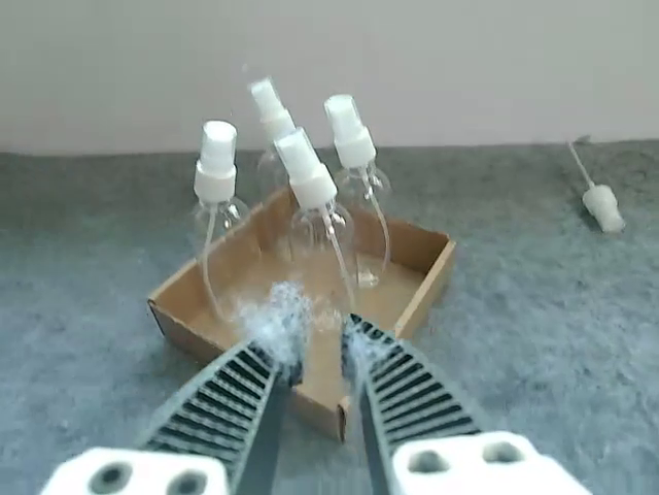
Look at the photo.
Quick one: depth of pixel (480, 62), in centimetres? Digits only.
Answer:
43.8
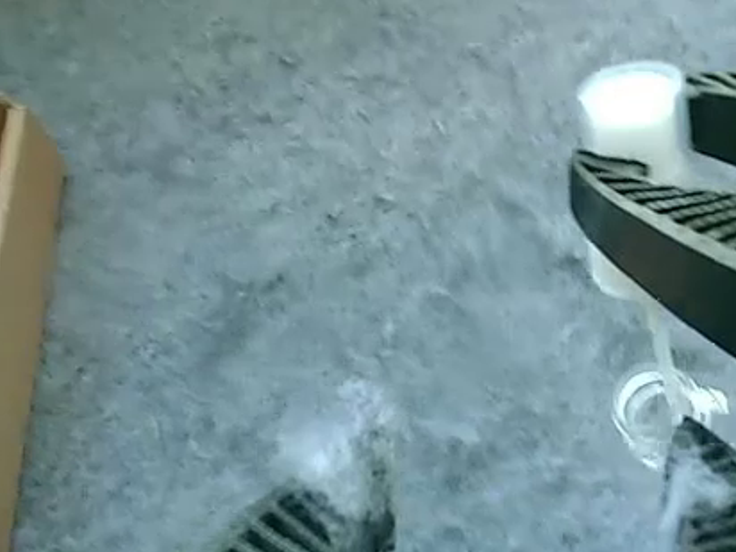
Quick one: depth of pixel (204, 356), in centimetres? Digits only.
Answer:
28.4
